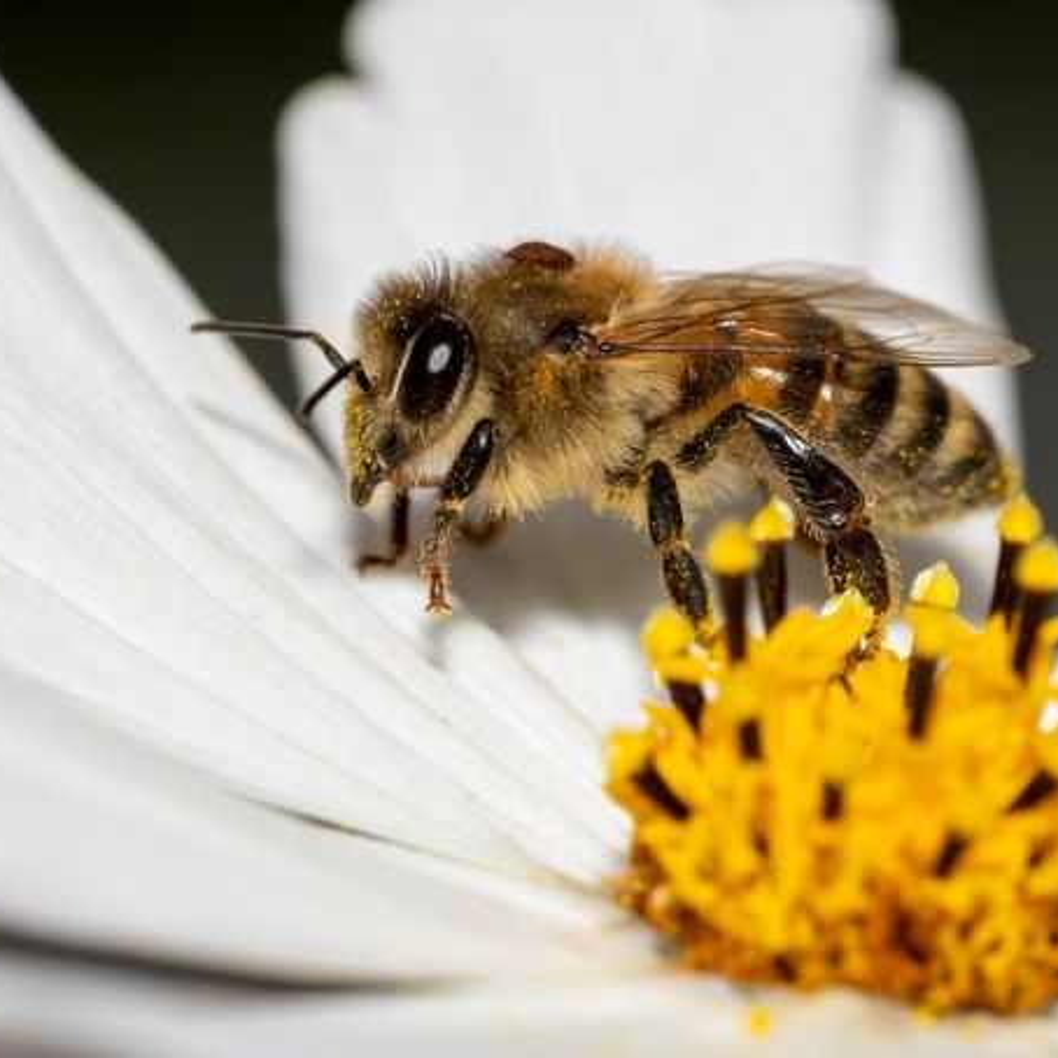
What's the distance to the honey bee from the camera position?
68 millimetres
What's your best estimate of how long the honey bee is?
14 millimetres
